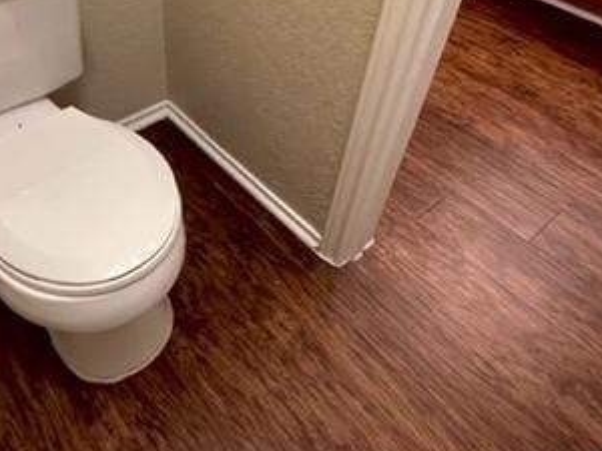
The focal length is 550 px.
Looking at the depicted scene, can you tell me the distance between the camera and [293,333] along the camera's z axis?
127 cm

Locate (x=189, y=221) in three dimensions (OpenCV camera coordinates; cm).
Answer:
(-30, -1, 141)

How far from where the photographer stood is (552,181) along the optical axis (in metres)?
1.68

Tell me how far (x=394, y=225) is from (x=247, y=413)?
2.04ft

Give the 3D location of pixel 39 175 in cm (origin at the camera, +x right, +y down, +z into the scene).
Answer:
(-47, -9, 92)

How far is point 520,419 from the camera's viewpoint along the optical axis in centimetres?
124

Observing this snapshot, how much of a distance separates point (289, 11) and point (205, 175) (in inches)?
24.2

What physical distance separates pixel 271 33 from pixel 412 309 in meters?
0.70

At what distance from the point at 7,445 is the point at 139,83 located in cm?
95

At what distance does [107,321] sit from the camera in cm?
88

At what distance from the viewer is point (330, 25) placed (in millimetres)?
973

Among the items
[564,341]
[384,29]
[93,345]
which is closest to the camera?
[384,29]

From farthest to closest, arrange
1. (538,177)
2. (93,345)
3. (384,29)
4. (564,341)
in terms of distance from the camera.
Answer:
(538,177)
(564,341)
(93,345)
(384,29)

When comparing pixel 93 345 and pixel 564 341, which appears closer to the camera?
pixel 93 345

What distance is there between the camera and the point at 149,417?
3.66ft

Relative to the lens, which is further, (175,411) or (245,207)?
(245,207)

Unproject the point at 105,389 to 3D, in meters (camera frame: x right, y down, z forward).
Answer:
(-0.41, 0.33, 1.13)

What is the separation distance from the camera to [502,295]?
4.66ft

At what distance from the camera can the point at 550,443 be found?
1.23m

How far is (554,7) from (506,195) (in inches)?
43.4

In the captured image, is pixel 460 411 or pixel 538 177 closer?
pixel 460 411

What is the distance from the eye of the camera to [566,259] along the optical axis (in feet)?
4.98

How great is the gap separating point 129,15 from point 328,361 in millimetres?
957
